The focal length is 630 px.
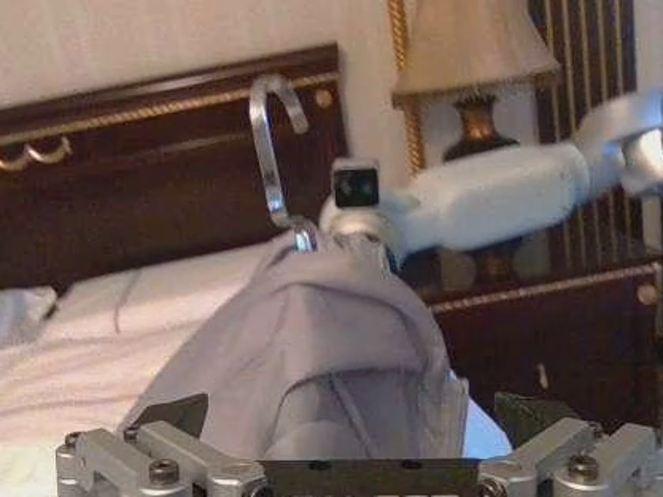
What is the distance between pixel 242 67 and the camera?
1770 mm

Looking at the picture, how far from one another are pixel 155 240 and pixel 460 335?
95.6 centimetres

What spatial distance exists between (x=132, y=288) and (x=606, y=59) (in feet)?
4.955

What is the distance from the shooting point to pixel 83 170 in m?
1.814

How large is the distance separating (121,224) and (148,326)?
1.755ft

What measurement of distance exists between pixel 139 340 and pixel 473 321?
29.40 inches

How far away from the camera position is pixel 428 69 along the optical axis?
5.052ft

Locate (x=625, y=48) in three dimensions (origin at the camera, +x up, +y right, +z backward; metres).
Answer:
(0.591, 0.868, -1.873)

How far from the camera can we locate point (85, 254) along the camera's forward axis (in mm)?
1878

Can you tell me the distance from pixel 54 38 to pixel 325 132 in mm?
812

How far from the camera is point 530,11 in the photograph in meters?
1.831

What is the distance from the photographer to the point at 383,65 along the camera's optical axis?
1.851 metres

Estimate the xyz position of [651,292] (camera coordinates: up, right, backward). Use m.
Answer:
(-0.105, 0.748, -1.476)

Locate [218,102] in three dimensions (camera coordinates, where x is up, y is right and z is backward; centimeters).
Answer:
(41.5, -32.2, -178.8)

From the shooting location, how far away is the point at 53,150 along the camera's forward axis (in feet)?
5.883

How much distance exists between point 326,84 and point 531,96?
628 mm

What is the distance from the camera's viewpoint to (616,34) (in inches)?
73.16

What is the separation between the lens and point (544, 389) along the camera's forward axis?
152.4cm
